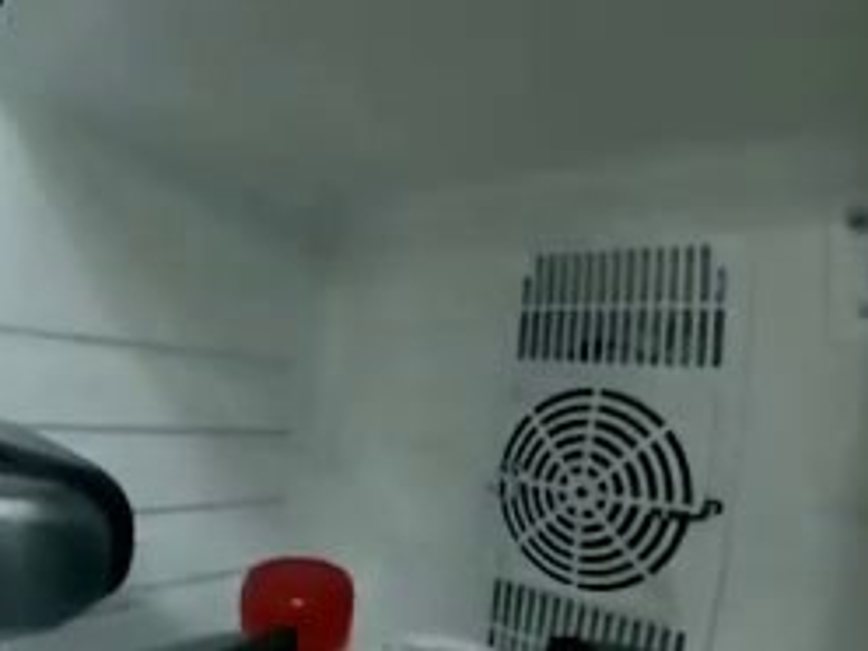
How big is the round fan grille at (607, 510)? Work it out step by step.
True size: about 8.4 cm
Endpoints: (541, 399), (649, 579)
Apparent size = sqrt((649 - 541)^2 + (579 - 399)^2) = 210 px
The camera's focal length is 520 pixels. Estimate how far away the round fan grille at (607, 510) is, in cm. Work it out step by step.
Depth = focal length * true size / apparent size = 520 * 8.4 / 210 = 20.8 cm
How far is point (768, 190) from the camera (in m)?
0.165
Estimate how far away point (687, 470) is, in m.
0.180
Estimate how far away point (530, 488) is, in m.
0.218
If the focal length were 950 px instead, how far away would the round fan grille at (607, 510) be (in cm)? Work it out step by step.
Depth = focal length * true size / apparent size = 950 * 8.4 / 210 = 38.0 cm
